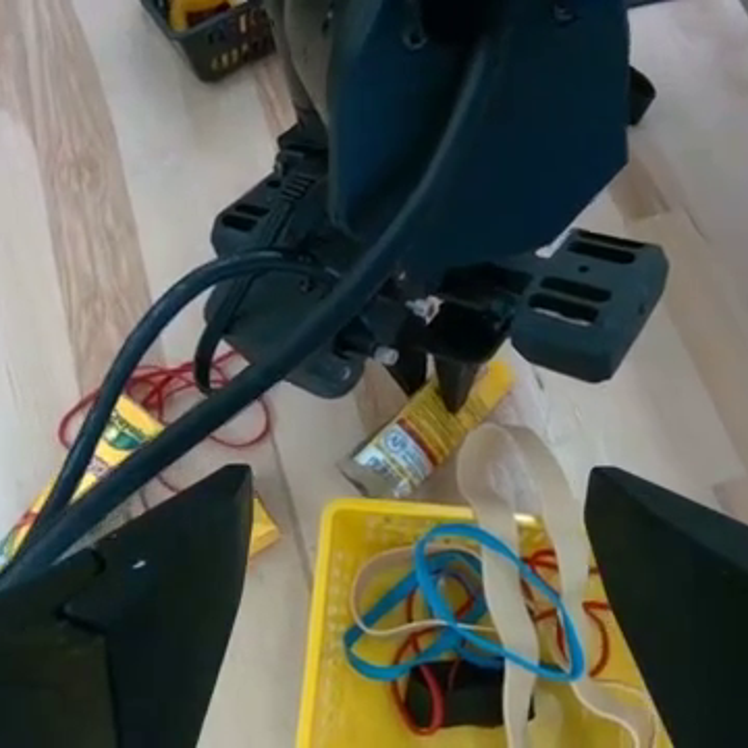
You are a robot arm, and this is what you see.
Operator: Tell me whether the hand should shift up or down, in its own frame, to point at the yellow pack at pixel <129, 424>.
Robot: Move down.
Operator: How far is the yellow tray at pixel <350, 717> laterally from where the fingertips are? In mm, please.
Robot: 14 mm left.
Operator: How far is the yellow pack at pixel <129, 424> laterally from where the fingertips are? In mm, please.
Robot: 117 mm left.
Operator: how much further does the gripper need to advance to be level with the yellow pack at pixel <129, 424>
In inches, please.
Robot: Close to 7.5 in.
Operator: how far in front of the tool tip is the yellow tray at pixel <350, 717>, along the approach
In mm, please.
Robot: Roughly 124 mm ahead of the tips.
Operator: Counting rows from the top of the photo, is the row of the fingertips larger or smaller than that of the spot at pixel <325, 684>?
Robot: The row number is smaller for the fingertips.
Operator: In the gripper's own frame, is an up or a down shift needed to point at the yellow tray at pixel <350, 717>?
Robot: The gripper should go down.
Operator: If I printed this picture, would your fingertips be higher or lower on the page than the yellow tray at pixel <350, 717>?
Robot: In the picture, the fingertips appear higher than the yellow tray at pixel <350, 717>.
